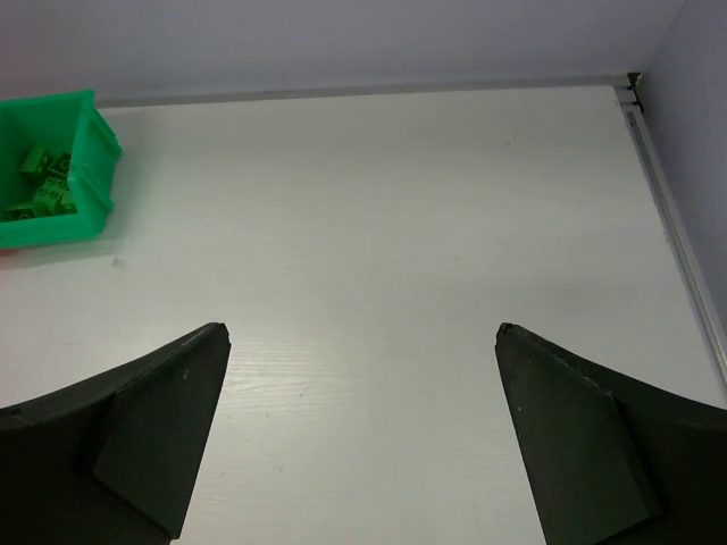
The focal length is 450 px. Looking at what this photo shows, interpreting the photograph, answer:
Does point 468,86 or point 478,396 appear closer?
point 478,396

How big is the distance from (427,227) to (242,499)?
327 mm

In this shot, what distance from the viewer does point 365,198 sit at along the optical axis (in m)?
0.529

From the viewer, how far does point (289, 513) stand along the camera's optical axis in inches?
14.97

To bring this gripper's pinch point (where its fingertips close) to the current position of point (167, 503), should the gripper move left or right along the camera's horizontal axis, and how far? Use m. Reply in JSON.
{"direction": "left", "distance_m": 0.046}

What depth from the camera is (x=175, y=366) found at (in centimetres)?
11.0

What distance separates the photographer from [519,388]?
0.413ft

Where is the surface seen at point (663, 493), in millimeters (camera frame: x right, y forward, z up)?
(45, 66, -33)

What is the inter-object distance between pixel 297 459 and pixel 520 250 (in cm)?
31.0

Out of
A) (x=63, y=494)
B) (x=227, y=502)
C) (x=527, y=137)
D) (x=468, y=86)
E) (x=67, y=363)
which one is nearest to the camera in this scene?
(x=63, y=494)

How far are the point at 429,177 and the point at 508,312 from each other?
188 millimetres

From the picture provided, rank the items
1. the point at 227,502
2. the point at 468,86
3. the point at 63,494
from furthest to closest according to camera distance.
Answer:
the point at 468,86 > the point at 227,502 > the point at 63,494

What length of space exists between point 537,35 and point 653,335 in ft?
1.269

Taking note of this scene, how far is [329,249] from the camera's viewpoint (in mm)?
501

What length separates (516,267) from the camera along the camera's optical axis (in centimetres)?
47.3

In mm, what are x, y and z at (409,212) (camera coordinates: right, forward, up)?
(57, 515, 66)

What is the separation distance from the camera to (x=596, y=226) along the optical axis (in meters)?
0.489

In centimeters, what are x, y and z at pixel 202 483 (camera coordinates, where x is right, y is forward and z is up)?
(-14.0, 39.7, -19.0)

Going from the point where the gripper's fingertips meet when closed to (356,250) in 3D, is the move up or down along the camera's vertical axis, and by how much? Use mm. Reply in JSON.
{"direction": "up", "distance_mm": 43}

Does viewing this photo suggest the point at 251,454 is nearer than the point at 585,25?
Yes

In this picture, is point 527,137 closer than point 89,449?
No

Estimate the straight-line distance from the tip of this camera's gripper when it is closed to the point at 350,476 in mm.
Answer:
289

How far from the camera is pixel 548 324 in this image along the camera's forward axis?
0.442 m

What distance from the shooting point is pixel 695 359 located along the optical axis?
415 mm

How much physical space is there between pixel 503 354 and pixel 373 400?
29.6 centimetres

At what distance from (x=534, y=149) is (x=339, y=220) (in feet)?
0.842

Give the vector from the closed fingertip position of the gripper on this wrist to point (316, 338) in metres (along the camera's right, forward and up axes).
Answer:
(-0.044, 0.303, -0.048)
